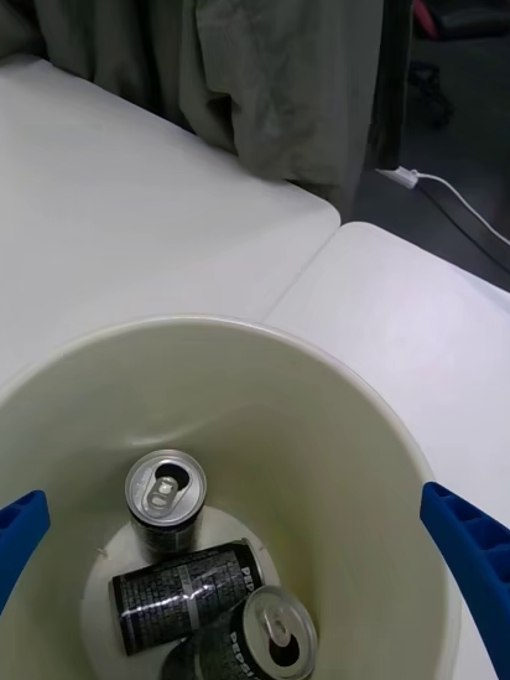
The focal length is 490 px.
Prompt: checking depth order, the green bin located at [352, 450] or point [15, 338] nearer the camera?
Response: the green bin located at [352, 450]

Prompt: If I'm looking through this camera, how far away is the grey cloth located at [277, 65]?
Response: ~570 mm

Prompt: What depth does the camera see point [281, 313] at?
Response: ~548 mm

